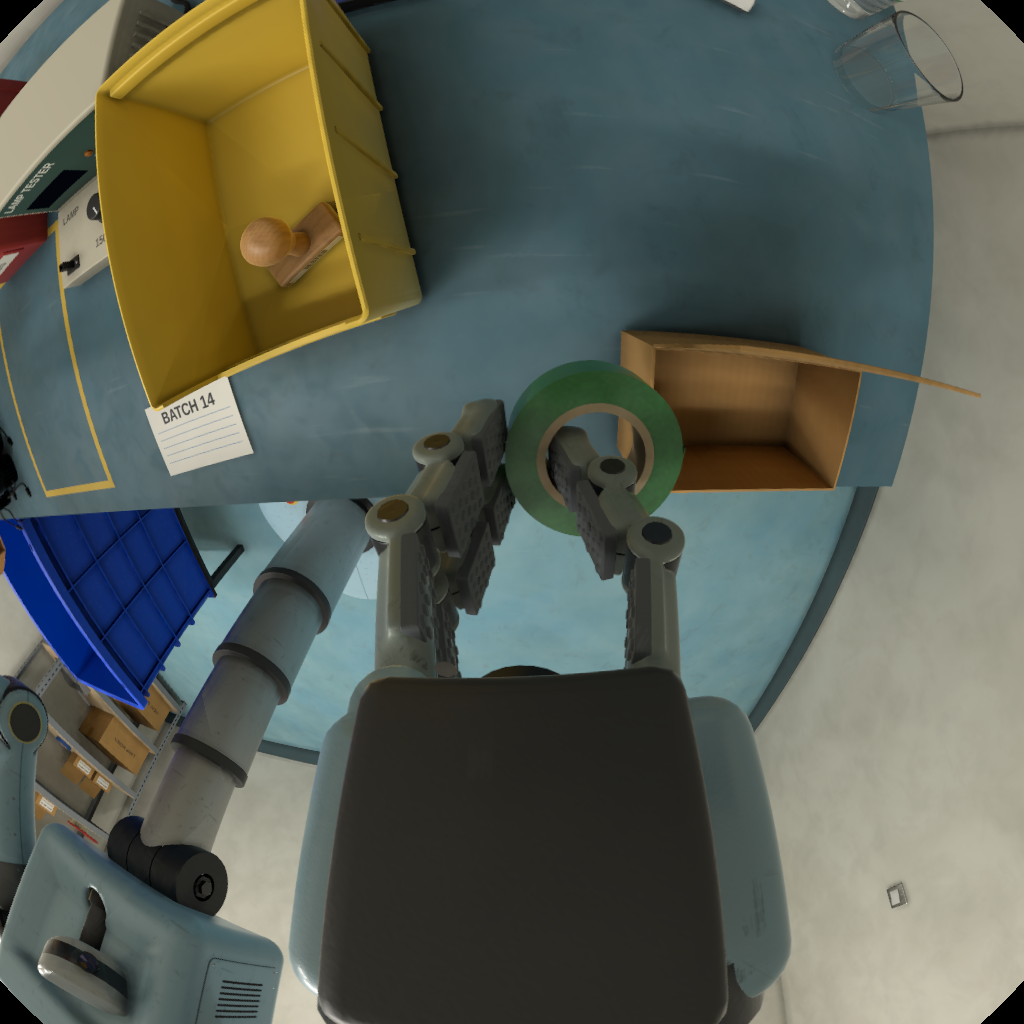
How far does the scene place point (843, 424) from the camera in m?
0.222

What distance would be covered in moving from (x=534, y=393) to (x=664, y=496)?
6.0 centimetres

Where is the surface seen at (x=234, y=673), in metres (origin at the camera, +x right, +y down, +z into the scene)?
(-0.405, 0.236, 0.486)

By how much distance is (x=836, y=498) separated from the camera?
1.171m

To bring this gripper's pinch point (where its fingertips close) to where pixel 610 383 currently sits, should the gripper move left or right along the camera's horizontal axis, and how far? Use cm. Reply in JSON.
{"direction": "right", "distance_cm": 2.5}

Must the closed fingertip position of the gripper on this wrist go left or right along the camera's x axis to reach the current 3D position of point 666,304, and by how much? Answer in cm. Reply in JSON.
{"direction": "right", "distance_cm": 10.3}

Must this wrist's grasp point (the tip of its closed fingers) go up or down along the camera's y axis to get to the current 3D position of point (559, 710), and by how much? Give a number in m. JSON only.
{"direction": "down", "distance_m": 0.034}

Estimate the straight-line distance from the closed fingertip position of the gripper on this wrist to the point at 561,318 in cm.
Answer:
17.1

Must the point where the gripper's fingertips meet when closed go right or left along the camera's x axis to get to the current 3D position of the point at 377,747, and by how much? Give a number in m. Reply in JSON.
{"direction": "left", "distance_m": 0.018}

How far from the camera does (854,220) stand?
19.8cm

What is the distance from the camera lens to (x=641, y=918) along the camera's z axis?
0.019 meters

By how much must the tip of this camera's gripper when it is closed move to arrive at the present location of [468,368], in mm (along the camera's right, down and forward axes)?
(-37, -86, 143)

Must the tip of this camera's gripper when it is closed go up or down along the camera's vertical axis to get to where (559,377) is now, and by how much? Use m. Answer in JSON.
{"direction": "up", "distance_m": 0.025}

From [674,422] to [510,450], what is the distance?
5.6 cm

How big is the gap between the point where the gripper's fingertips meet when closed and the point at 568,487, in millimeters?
21

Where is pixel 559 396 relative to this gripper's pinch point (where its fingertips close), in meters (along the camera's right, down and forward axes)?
(0.009, -0.019, -0.017)

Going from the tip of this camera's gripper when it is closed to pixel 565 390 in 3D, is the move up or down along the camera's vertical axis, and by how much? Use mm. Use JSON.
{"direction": "up", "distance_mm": 21}

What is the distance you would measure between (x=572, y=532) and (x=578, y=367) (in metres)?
0.060

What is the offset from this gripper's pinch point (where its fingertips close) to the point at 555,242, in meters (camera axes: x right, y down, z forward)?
(0.023, -0.163, 0.095)

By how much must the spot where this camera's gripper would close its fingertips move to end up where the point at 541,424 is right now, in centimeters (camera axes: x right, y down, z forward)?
(0.3, -1.1, -1.2)
